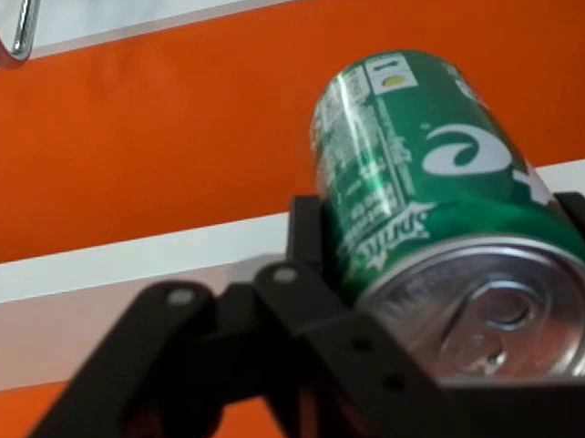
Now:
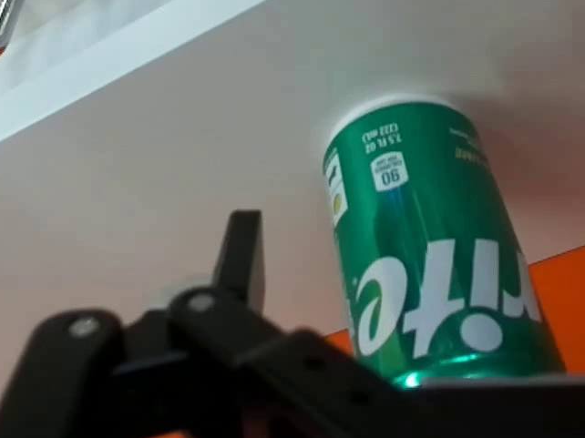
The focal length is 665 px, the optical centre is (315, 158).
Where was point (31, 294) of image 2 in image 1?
hidden
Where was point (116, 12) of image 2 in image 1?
[104, 9]
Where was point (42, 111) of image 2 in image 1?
[204, 263]
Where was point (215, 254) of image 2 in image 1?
hidden
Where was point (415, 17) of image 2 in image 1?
hidden
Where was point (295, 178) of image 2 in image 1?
hidden
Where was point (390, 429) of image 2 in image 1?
on the gripper
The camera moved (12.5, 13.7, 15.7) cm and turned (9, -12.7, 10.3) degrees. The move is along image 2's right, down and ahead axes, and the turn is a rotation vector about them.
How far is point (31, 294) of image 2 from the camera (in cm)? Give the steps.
Same point in image 1: hidden, so can't triangulate
Depth ≈ 28.2 cm
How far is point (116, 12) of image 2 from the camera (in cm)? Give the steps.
Same point in image 1: (104, 9)
Lens distortion: small
With the camera's turn undone = (104, 9) rotated by (-9, 12.7, -10.3) degrees = (247, 145)
Disparity in y = 145 − 12 = 133 px
Pixels from centre = 145 − 158 = -13 px
Depth = (focal length × move down − pixels from centre × move ahead) / disparity = (665 × 13.7 − (-13) × 15.7) / 133 = (9110.5 − (-204.1)) / 133 = 9314.6 / 133 = 70.0 cm
